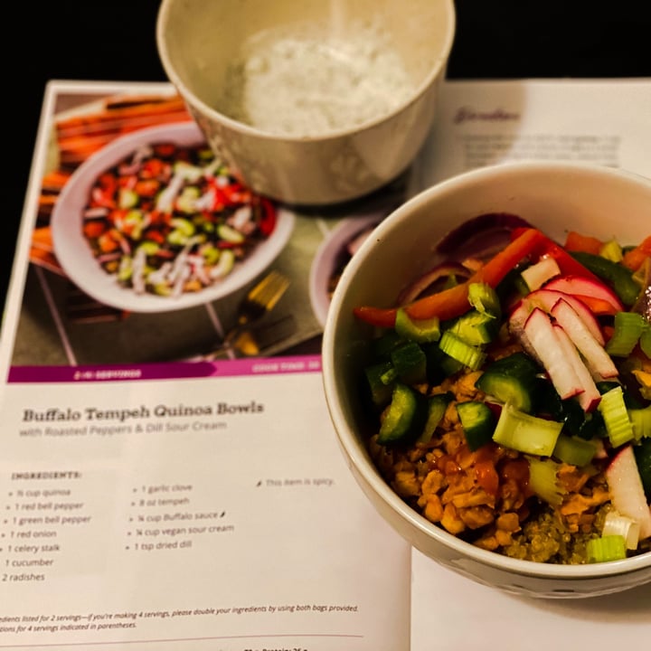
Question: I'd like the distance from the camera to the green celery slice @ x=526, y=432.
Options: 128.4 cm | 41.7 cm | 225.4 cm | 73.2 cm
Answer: 41.7 cm

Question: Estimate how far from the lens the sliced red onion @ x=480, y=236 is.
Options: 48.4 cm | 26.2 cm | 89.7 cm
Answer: 48.4 cm

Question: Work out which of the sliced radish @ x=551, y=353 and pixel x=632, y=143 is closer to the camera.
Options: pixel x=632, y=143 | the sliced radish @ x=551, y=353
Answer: the sliced radish @ x=551, y=353

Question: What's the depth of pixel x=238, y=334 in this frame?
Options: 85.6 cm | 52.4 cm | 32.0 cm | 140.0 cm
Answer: 52.4 cm

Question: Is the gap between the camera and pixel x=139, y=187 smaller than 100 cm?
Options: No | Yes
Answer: Yes

